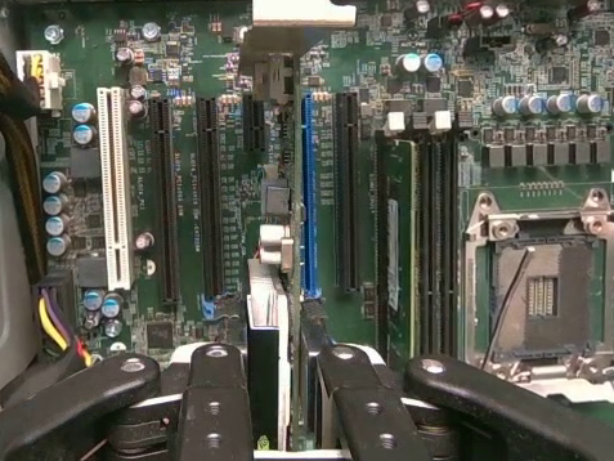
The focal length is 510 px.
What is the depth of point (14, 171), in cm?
20.5
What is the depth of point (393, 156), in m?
0.215
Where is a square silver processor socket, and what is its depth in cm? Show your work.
Pixel: (539, 289)
Edges: (540, 209), (540, 371)
Size in pixels = 371 - 209 = 162 px
Actual size ~ 7.9 cm
Distance from the camera = focal length * actual size / size in pixels = 510 * 7.9 / 162 = 24.9 cm
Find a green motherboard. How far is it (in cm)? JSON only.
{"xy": [204, 47], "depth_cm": 22.3}
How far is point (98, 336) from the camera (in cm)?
22.8
